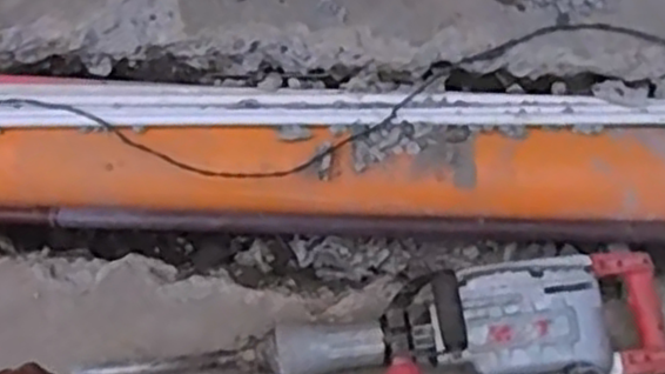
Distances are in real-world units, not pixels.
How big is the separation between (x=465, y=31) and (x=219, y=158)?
0.481 m

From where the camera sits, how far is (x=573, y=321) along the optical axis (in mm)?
1237

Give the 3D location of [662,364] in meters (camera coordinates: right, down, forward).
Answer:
(0.476, 0.256, 1.256)

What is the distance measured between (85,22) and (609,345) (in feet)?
3.293

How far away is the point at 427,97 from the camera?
4.907 feet

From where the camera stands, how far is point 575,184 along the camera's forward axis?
142.1 cm

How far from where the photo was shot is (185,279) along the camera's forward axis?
137.1 centimetres

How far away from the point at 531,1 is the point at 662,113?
300mm

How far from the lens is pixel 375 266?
1.514 metres

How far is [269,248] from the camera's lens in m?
1.544

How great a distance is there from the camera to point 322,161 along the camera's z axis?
142.3cm

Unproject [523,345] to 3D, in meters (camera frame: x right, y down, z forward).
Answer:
(0.272, 0.226, 1.229)

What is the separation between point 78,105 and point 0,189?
204 millimetres

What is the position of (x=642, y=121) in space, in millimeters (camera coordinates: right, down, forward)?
(533, -114, 1481)

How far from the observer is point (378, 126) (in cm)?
144.9

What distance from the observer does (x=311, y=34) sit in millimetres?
1446

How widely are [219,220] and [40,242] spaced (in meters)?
0.350

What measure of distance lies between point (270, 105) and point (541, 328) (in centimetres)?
59.5
